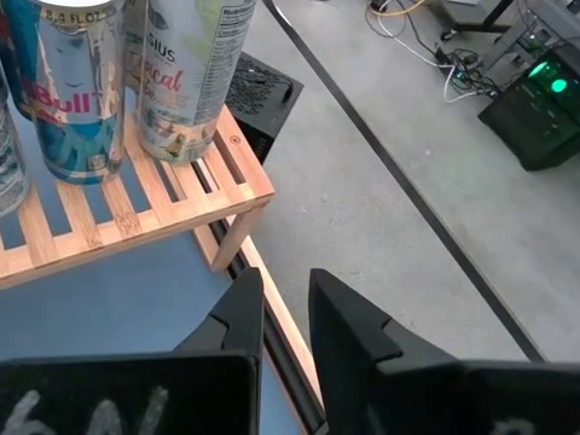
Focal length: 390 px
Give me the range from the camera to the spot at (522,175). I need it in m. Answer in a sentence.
The estimated depth of the spot at (522,175) from the camera is 2.28 metres.
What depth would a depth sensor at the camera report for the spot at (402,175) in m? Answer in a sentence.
The distance between the lens and the spot at (402,175) is 1.94 metres.
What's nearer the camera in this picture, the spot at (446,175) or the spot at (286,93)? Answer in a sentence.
In the depth comparison of the spot at (446,175) and the spot at (286,93), the closer one is the spot at (286,93).
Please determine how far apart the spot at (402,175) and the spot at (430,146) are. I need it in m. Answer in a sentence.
The Euclidean distance from the spot at (402,175) to the spot at (430,146) measures 0.33 metres.
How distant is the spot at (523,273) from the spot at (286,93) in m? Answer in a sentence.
The spot at (286,93) and the spot at (523,273) are 1.49 metres apart.
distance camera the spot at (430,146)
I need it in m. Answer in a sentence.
In this image, the depth of the spot at (430,146) is roughly 2.14 metres.
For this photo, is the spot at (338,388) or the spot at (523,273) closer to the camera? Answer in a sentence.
Out of the spot at (338,388) and the spot at (523,273), closest to the camera is the spot at (338,388).
